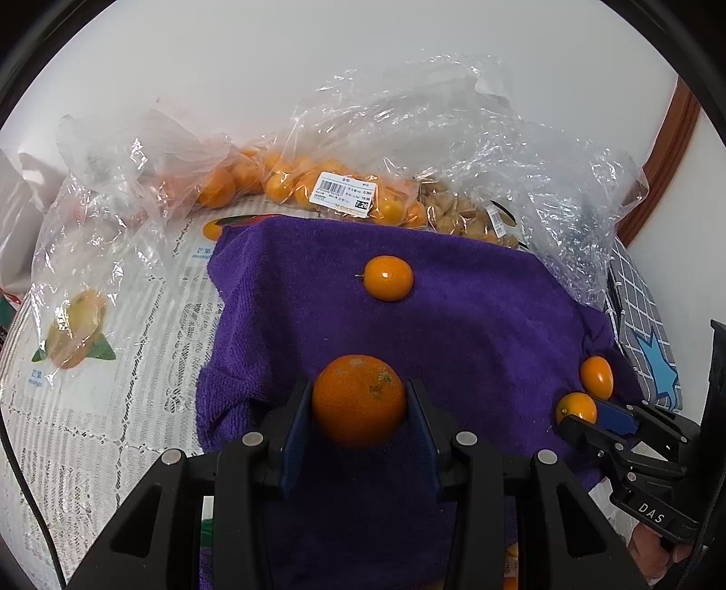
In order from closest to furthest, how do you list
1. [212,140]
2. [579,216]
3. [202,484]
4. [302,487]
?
[202,484] → [302,487] → [212,140] → [579,216]

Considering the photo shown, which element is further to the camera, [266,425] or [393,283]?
[393,283]

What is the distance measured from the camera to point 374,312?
0.185 meters

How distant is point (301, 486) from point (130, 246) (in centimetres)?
18.5

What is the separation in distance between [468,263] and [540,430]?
0.492 feet

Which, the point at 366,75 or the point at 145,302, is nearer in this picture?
the point at 145,302

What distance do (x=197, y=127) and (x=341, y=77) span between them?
0.181 meters

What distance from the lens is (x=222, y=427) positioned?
90mm

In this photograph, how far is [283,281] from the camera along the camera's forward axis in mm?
169

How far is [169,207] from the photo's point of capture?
17.2 centimetres

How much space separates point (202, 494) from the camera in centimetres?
6.3

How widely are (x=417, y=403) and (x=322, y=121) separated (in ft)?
0.930

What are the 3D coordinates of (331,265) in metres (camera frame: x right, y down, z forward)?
(-0.019, -0.034, 0.188)

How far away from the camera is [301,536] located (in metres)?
0.092

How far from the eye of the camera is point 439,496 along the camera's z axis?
0.066 meters

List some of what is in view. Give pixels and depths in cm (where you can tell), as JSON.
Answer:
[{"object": "lace tablecloth", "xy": [91, 408]}, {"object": "rough-skinned orange", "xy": [359, 399], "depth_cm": 10.2}, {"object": "purple towel", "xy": [476, 326], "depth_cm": 20.0}]

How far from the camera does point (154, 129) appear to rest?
0.139 metres

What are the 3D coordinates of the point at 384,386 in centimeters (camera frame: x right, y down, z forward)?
(1.0, 2.8, 10.7)
